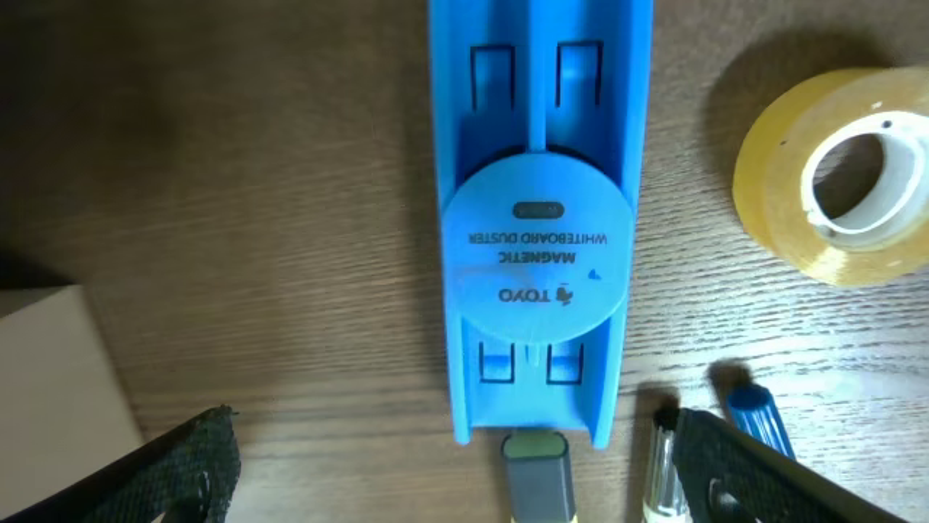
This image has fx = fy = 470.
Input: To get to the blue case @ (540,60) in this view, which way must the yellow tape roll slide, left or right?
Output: left
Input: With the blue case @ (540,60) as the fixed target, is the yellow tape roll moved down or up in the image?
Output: up
